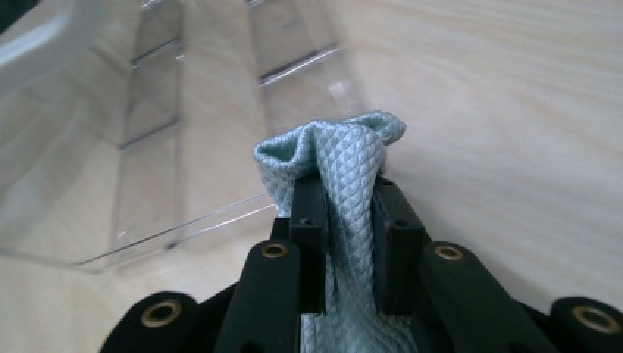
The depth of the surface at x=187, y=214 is 16cm.
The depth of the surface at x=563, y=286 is 10cm.
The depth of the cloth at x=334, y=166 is 9cm.
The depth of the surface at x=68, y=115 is 25cm.
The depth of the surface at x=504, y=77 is 13cm.
